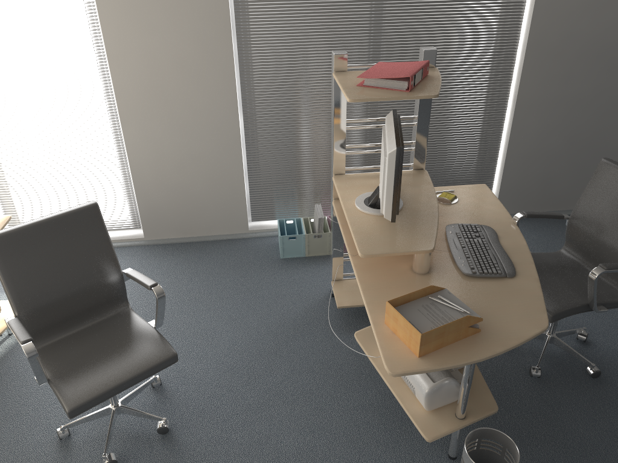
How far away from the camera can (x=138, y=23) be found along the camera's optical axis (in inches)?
131

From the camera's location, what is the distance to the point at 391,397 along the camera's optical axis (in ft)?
9.18

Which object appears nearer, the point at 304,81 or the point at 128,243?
the point at 304,81

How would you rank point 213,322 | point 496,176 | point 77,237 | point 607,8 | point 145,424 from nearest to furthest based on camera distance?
point 77,237, point 145,424, point 213,322, point 607,8, point 496,176

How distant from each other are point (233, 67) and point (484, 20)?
1728mm

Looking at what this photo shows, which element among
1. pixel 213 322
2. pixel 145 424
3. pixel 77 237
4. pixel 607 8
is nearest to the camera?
pixel 77 237

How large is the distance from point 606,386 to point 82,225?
109 inches

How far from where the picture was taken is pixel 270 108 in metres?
3.77

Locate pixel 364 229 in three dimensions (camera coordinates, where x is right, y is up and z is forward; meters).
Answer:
(0.26, 0.01, 2.53)

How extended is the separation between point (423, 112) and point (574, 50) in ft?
5.20

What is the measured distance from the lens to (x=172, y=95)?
3.58 metres

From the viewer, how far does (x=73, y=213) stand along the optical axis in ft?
7.94

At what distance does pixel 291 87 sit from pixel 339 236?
116cm

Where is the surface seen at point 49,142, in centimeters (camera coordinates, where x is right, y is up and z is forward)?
(-181, 62, 373)

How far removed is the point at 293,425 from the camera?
2658 millimetres

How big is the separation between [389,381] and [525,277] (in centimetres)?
79

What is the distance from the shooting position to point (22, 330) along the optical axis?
2.15 m

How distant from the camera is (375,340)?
276cm

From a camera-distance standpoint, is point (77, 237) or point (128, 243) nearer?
point (77, 237)

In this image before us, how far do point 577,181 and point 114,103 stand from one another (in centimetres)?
357

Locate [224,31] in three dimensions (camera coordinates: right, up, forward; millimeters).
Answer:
(-541, 1276, 3413)

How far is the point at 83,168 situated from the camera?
3843 mm
